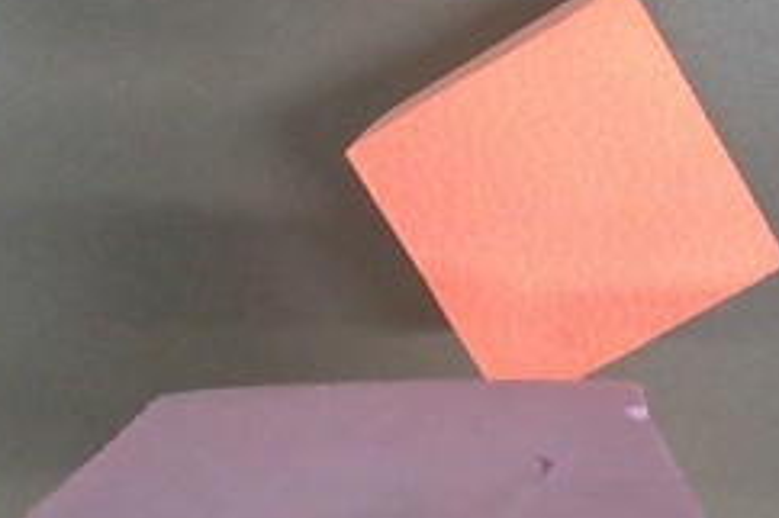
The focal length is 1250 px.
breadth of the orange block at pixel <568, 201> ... 6 centimeters
